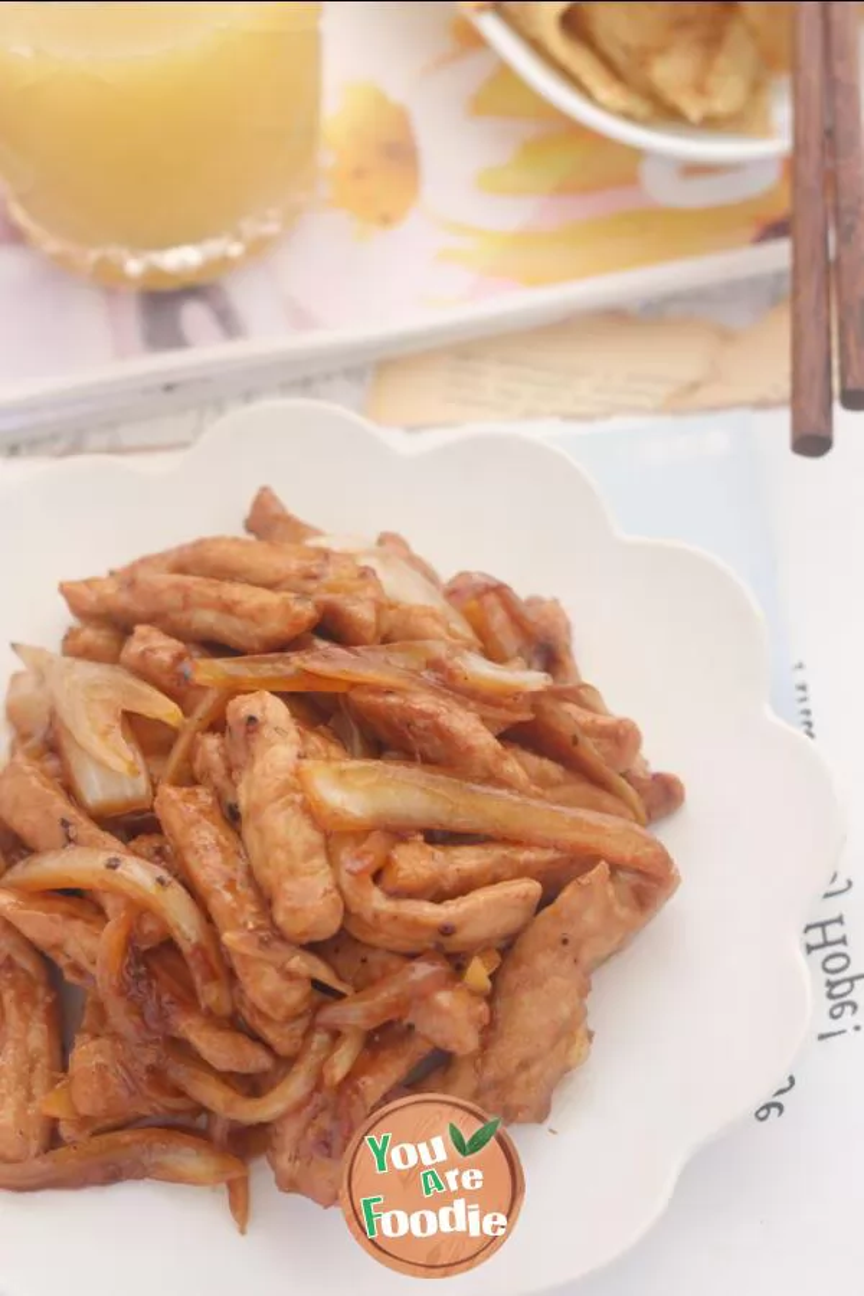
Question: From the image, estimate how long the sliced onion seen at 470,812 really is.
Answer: 7.0 centimetres

